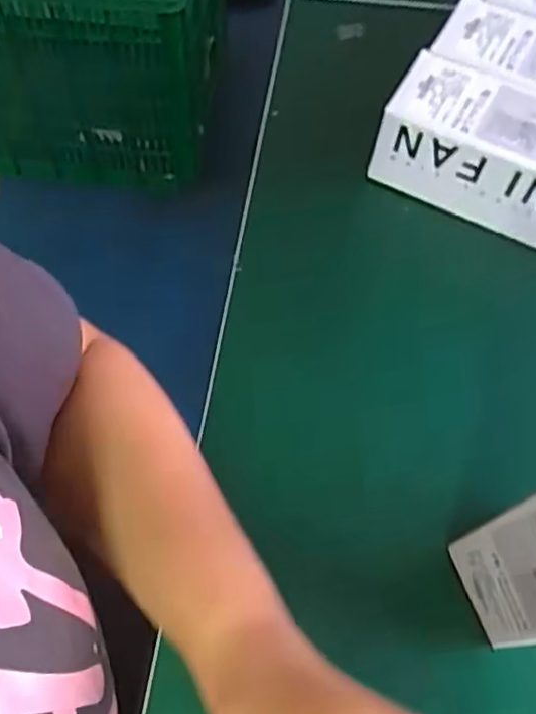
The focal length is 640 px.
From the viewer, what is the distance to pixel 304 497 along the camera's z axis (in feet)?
1.861

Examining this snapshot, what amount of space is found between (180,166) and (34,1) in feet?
1.308

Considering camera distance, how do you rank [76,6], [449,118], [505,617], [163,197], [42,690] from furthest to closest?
[163,197] → [76,6] → [449,118] → [505,617] → [42,690]

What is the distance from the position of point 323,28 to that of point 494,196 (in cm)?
22.3

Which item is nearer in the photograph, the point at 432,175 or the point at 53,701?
the point at 53,701

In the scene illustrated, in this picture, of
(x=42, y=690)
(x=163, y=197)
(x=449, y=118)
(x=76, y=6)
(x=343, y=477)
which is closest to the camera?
(x=42, y=690)

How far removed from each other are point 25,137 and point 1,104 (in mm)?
80

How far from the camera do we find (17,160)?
58.89 inches

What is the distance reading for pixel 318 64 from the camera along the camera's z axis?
58.4 centimetres

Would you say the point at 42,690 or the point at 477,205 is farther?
the point at 477,205

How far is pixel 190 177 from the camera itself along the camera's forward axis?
1504 millimetres

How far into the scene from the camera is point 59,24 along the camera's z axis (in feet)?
4.101

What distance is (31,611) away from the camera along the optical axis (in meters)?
0.200

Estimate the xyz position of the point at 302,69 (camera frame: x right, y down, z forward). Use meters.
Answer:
(0.024, -0.225, 0.582)

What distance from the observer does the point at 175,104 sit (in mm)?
1363

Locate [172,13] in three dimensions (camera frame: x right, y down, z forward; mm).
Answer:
(-167, -549, 1175)

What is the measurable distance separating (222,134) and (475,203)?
4.367 feet

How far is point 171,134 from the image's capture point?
1.421 m

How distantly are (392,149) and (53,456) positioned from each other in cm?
31.7

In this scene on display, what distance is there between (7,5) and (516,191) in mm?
1114

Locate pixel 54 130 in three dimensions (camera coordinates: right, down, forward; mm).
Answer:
(-463, -465, 1441)

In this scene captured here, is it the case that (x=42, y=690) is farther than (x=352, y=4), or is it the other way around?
(x=352, y=4)

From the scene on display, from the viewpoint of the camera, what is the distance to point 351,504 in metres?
0.561
